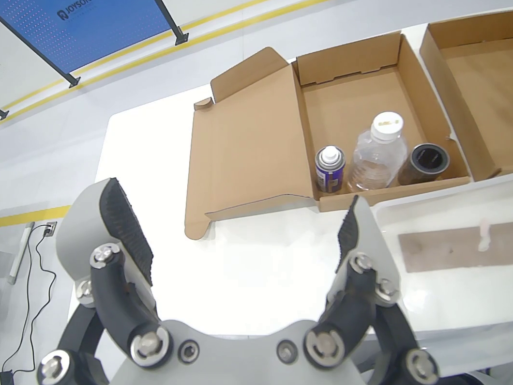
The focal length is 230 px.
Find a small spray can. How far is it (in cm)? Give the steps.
Location: (330, 168)
Opposite edges: (315, 169), (343, 169)
Span in the image = 343 - 315 = 28 px
Actual span ≈ 4.2 cm
Distance from the camera = focal length × actual span / span in the image = 230 × 4.2 / 28 = 34.5 cm
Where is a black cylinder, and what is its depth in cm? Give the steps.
Location: (428, 162)
Opposite edges: (419, 144), (425, 182)
Span in the image = √((425 - 419)² + (182 - 144)²) = 38 px
Actual span ≈ 5.7 cm
Distance from the camera = focal length × actual span / span in the image = 230 × 5.7 / 38 = 34.5 cm
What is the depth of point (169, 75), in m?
2.074
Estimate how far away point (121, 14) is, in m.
2.071
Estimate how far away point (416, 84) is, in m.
0.410
